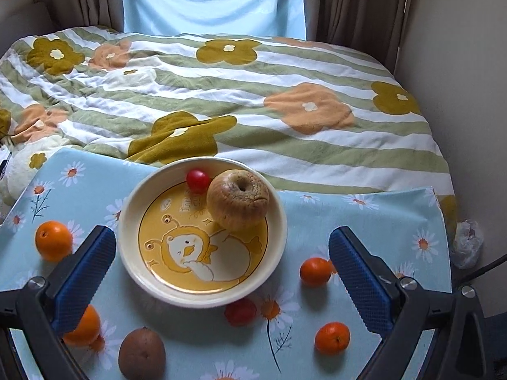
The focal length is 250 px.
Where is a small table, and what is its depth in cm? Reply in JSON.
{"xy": [385, 218], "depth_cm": 30.0}
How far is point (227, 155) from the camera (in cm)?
63.4
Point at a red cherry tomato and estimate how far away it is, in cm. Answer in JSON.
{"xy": [197, 180], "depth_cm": 33.1}
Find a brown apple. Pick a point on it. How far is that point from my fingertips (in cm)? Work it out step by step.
Where the fingertips would meet: at (222, 227), depth ≈ 12.9 cm
Brown apple: at (239, 200), depth ≈ 26.0 cm
Forward = object depth - fingertip depth = 26.0 - 12.9 = 13.1 cm
Right of the fingertips ≈ 1.8 cm
Down from the fingertips ≈ 0.8 cm
Total distance = √(forward² + right² + down²) = √(13.1² + 1.8² + 0.8²) = 13.2 cm
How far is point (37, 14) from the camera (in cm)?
106.8
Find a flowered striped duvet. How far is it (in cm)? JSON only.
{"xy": [220, 99], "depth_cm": 80.5}
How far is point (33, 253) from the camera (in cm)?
28.2
